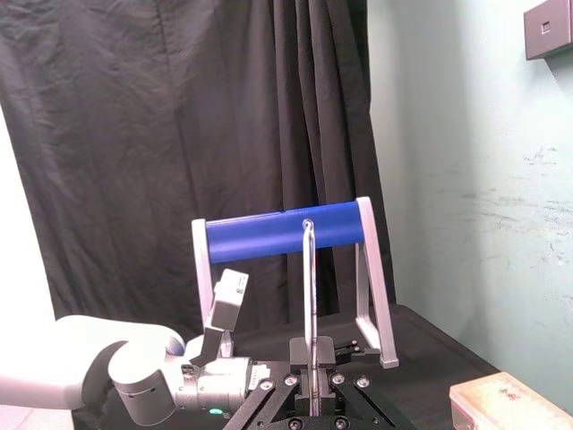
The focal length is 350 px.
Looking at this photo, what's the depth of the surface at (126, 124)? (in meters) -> 1.264 m
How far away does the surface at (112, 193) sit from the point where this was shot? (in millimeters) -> 1312 mm
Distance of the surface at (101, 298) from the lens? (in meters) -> 1.383 m
